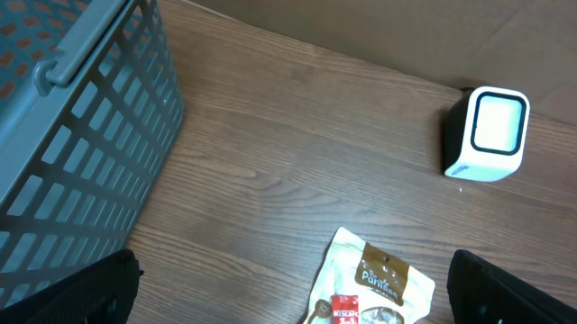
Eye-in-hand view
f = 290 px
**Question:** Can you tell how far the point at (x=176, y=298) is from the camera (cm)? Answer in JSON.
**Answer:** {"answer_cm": 37.9}

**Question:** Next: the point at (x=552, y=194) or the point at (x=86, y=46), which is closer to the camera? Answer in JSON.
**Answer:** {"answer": "point at (x=86, y=46)"}

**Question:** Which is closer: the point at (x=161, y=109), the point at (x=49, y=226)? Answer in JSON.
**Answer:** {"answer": "point at (x=49, y=226)"}

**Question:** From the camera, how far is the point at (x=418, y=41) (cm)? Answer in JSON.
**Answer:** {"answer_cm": 45.4}

